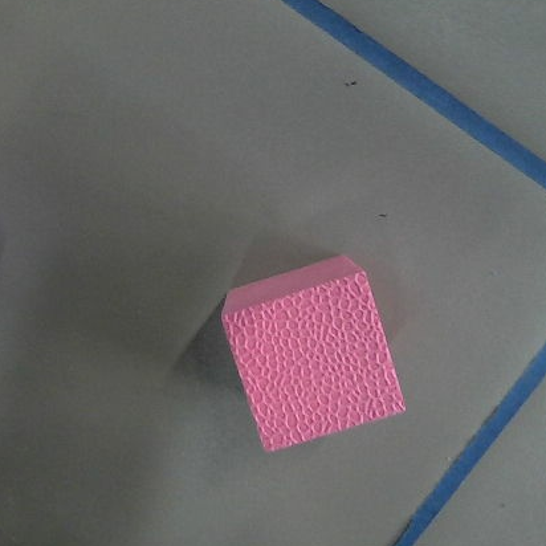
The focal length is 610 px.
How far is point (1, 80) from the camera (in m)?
0.291
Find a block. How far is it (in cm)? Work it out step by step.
Location: (305, 329)
Edges: (240, 374), (383, 330)
Apparent size = √((383 - 240)² + (374 - 330)²) = 150 px
Real size ≈ 5.9 cm
Distance = focal length · real size / apparent size = 610 · 5.9 / 150 = 24.0 cm
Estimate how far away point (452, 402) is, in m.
0.308
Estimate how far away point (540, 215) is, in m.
0.295
